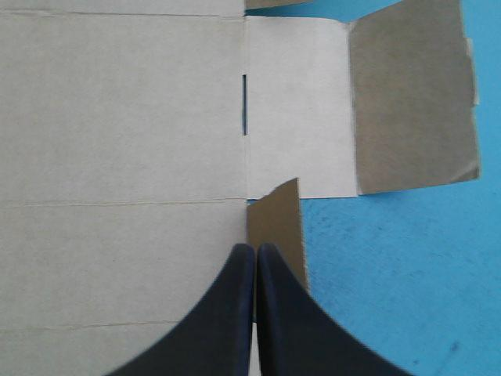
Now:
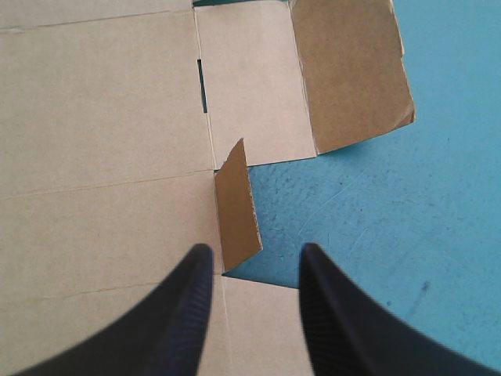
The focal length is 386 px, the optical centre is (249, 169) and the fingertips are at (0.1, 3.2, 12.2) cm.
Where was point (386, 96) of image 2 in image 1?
[448, 146]
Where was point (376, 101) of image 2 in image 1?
[436, 149]
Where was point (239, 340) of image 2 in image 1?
out of view
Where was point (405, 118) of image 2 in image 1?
[467, 173]
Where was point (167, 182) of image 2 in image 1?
[195, 208]
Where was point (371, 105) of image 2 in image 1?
[429, 152]
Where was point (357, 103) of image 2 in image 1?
[413, 148]
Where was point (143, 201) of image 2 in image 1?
[167, 227]
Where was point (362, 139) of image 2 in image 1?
[413, 186]
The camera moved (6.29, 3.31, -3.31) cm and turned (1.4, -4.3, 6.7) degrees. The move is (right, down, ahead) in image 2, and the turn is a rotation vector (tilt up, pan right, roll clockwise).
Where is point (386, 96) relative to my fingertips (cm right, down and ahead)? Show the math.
In image 1: (448, 146)
Lens distortion: small
With the camera's turn undone = (448, 146) rotated by (-1.4, 4.3, -6.7) degrees = (482, 129)
Disparity in x = 482 − 386 = 96 px
Pixels from centre = 482 − 249 = 233 px
Depth = (focal length × move right − pixels from centre × move ahead) / disparity = (386 × 6.29 − 233 × (-3.31)) / 96 = (2427.94 − (-771.23)) / 96 = 3199.17 / 96 = 33.3 cm
Right of the camera = (x − centre x) × depth / focal length = (386 − 249) × 33.3 / 386 = 11.8 cm
Down from the camera = (y − centre y) × depth / focal length = (96 − 169) × 33.3 / 386 = -6.3 cm
Offset = (right, down, depth) − fingertips = (11.8, -6.3, 33.3) − (0.1, 3.2, 12.2) = (11.7, -9.5, 21.1) cm
Between the fingers? no
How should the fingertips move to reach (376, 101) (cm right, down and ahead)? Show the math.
In image 1: (436, 149)
Lens distortion: small
With the camera's turn undone = (436, 149) rotated by (-1.4, 4.3, -6.7) degrees = (470, 134)
Disparity in x = 470 − 376 = 94 px
Pixels from centre = 470 − 249 = 221 px
Depth = (focal length × move right − pixels from centre × move ahead) / disparity = (386 × 6.29 − 221 × (-3.31)) / 94 = (2427.94 − (-731.51)) / 94 = 3159.45 / 94 = 33.6 cm
Right of the camera = (x − centre x) × depth / focal length = (376 − 249) × 33.6 / 386 = 11.1 cm
Down from the camera = (y − centre y) × depth / focal length = (101 − 169) × 33.6 / 386 = -5.9 cm
Offset = (right, down, depth) − fingertips = (11.1, -5.9, 33.6) − (0.1, 3.2, 12.2) = (11.0, -9.1, 21.4) cm
Between the fingers? no
